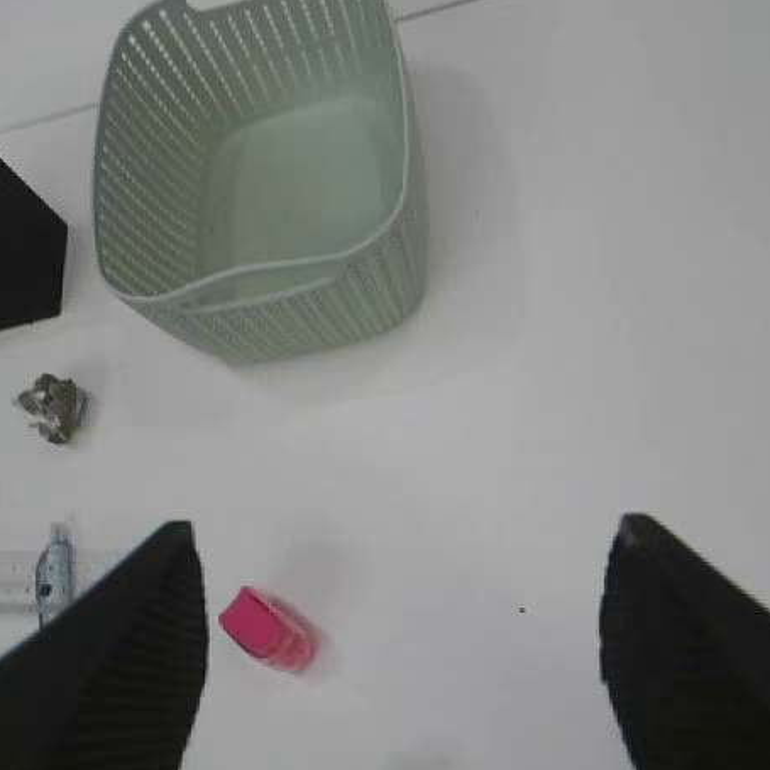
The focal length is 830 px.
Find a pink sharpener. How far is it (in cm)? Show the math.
Position in the image: (269, 627)
Endpoints: (233, 600), (308, 664)
Size in pixels = sqrt((308 - 233)^2 + (664 - 600)^2) = 99 px
Real size ≈ 4.3 cm
Distance from the camera = focal length * real size / size in pixels = 830 * 4.3 / 99 = 36.1 cm
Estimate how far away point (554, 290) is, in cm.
42.1
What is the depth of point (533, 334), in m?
0.413
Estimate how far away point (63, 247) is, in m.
0.512
